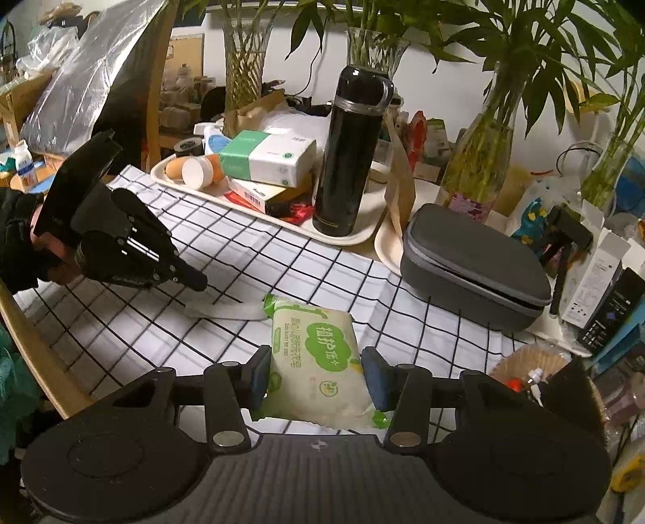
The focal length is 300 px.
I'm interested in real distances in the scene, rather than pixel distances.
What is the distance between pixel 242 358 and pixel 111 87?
66.8 centimetres

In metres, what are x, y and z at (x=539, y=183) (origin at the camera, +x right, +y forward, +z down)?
(0.407, 0.429, -0.179)

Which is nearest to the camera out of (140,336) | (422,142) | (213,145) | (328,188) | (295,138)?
(140,336)

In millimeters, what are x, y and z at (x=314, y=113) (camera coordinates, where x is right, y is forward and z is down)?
(-14, 741, -457)

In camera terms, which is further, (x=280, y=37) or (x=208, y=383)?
(x=280, y=37)

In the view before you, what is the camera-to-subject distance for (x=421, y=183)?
1.980 feet

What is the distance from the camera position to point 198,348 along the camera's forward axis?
29.6cm

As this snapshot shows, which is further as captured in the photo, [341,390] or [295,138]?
[295,138]

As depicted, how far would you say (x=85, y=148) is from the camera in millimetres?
188

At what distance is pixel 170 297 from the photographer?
1.096 feet

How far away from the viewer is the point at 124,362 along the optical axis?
267mm

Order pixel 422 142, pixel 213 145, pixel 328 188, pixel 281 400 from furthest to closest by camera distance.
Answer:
1. pixel 422 142
2. pixel 213 145
3. pixel 328 188
4. pixel 281 400

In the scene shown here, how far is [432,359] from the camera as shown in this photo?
1.051ft

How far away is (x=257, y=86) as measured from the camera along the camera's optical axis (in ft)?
1.701

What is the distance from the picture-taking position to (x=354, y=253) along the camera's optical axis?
426 mm

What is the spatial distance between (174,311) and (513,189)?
2.264 feet

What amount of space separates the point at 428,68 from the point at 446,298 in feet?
2.673

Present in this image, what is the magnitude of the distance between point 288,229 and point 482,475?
42.5 cm

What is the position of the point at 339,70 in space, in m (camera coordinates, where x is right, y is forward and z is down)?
(0.071, 0.877, -0.735)

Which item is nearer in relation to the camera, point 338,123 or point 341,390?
point 341,390

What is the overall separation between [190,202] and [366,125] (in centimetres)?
30.7

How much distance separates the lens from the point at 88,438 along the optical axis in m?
0.045

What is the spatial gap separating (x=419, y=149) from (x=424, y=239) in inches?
19.46
